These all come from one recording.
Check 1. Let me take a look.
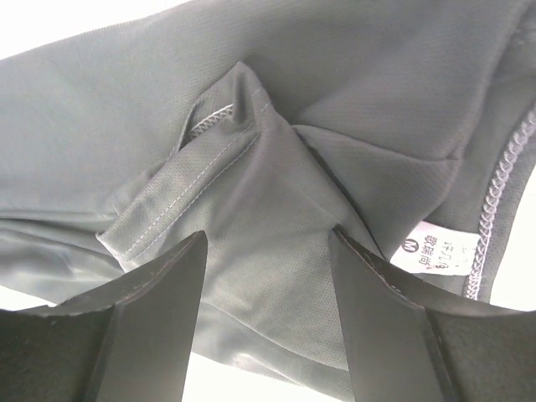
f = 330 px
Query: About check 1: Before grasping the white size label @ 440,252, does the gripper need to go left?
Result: Nope
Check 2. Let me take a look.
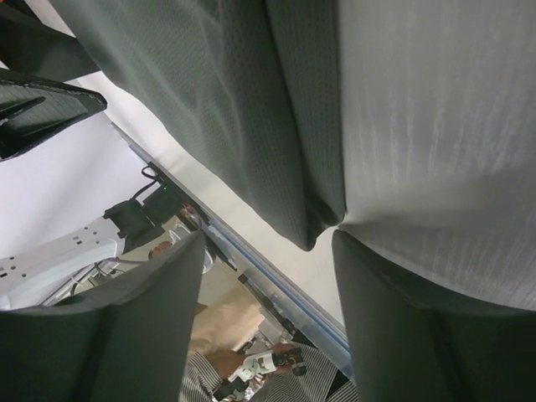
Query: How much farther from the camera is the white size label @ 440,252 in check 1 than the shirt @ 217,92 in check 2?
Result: 32 millimeters
